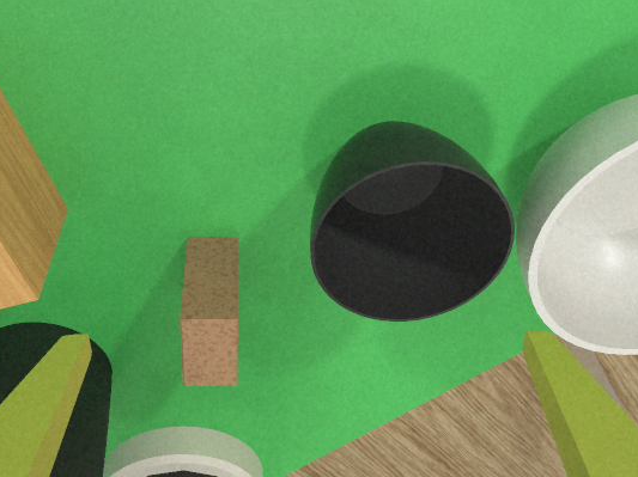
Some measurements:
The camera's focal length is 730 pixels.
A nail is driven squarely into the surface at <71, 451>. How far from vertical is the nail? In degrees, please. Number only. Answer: 88
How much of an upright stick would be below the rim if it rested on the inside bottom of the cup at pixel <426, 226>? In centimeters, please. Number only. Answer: 5
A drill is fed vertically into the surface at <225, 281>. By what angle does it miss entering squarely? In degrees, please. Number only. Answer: 90
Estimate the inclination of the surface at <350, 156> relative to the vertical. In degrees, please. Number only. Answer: 13
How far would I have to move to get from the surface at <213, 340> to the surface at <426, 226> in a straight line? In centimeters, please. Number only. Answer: 10
